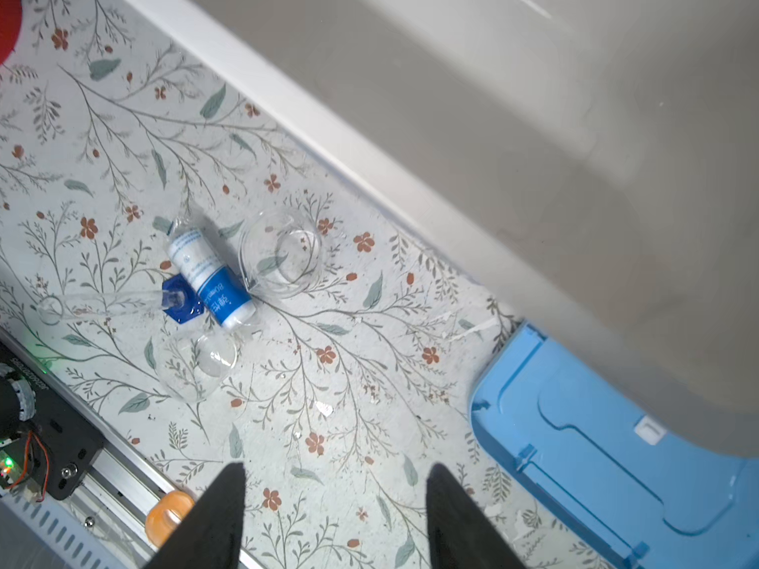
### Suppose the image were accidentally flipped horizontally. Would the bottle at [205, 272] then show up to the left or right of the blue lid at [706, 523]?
Right.

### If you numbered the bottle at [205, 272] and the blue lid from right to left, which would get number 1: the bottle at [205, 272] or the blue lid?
The blue lid.

